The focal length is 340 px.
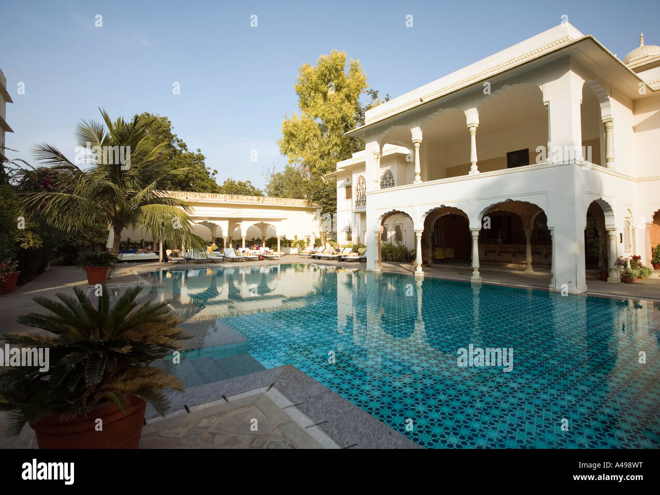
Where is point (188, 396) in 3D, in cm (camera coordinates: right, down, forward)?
(-148, 157, 362)

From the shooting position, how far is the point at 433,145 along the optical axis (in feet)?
63.6

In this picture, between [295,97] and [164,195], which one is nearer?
[164,195]

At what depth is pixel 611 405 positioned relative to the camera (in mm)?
3775

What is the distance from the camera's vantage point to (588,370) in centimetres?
474

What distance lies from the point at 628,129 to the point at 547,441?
46.7ft

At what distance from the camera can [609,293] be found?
9586 millimetres

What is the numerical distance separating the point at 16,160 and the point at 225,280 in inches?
380

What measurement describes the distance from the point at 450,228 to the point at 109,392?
21630mm

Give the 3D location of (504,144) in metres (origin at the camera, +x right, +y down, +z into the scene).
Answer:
(8.57, -5.04, 16.80)

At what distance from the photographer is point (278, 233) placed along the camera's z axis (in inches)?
980

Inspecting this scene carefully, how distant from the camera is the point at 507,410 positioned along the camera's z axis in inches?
145

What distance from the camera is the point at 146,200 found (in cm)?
1164

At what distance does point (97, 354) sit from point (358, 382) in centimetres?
309

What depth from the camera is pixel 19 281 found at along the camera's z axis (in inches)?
493

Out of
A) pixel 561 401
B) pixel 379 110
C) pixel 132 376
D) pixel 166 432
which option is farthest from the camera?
pixel 379 110

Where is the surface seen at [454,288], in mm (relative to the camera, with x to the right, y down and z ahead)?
(4332, 1411, 11892)

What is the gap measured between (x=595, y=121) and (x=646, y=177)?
322 cm

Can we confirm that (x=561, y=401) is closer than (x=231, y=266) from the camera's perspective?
Yes

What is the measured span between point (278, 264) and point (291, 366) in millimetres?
16708

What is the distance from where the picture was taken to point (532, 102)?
43.4 feet

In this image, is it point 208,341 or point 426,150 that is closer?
point 208,341

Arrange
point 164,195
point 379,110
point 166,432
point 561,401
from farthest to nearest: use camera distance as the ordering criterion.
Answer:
1. point 379,110
2. point 164,195
3. point 561,401
4. point 166,432
